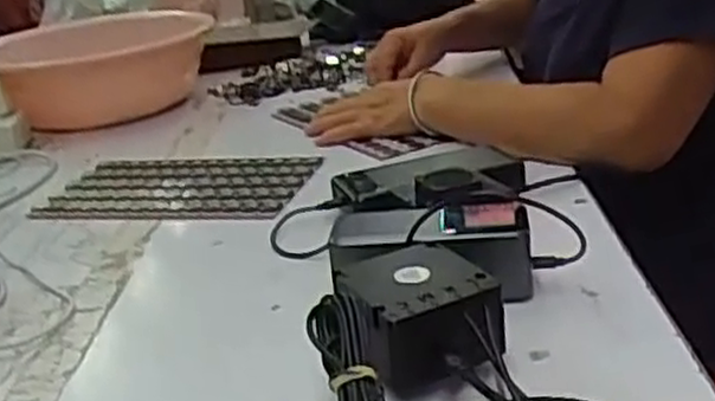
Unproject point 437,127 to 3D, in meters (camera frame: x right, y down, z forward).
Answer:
(0.081, -0.074, 0.907)

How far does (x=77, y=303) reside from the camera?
64.8 cm

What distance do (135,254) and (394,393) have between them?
1.077 feet

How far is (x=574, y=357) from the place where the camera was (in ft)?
2.461

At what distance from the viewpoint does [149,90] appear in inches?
45.74

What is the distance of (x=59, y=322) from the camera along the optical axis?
62.2cm

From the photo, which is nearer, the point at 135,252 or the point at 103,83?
the point at 135,252

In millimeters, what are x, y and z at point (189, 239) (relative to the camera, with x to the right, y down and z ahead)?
(-139, 33, 734)

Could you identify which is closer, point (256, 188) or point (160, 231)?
point (160, 231)

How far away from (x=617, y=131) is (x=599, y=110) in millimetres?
23

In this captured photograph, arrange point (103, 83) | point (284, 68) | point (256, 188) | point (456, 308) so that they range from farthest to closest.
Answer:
point (284, 68) → point (103, 83) → point (256, 188) → point (456, 308)

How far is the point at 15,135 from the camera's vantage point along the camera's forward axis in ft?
3.486

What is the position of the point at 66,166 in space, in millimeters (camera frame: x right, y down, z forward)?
(-326, -39, 986)

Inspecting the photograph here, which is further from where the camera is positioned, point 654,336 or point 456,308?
point 654,336

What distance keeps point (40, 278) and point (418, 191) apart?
1.012ft

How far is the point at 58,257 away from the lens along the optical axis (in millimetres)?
738

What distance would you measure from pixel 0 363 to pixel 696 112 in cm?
57.4

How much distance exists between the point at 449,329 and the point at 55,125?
830mm

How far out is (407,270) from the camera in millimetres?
503

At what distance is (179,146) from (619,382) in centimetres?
56.2

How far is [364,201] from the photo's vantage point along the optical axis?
0.723 meters

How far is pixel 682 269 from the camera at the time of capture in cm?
84.0

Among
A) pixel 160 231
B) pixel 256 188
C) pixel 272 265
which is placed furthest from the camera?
pixel 256 188
